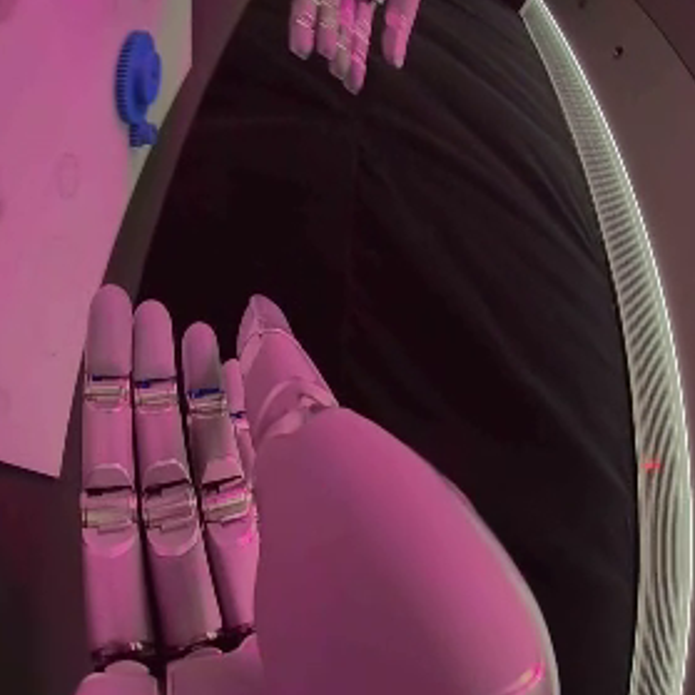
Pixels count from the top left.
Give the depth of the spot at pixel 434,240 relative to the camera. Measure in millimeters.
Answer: About 885 millimeters.
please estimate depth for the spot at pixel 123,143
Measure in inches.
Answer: About 9.2 inches.
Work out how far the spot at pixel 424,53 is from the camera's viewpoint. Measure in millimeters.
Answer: About 1159 millimeters.
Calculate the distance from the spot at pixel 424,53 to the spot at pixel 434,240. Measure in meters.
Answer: About 0.758 meters.
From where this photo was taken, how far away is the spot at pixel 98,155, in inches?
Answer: About 7.8 inches.
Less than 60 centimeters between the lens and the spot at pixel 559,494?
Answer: No.
